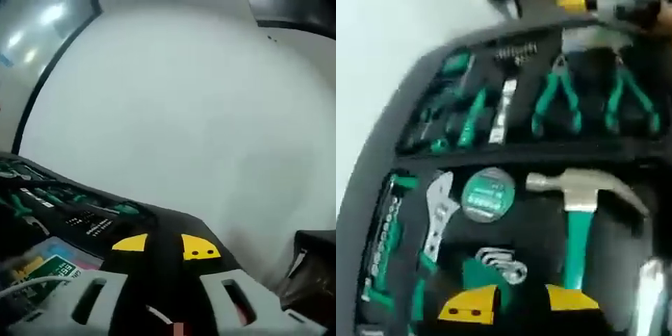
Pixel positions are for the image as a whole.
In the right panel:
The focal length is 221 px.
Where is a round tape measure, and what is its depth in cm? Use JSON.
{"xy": [488, 194], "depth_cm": 20.5}
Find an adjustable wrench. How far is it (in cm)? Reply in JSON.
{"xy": [434, 219], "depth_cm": 22.3}
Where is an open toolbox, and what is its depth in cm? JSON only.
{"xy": [349, 241], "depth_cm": 31.9}
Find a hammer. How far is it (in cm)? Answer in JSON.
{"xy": [577, 200], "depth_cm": 17.8}
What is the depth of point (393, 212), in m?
0.257
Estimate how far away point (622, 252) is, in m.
0.147
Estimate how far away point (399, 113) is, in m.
0.416
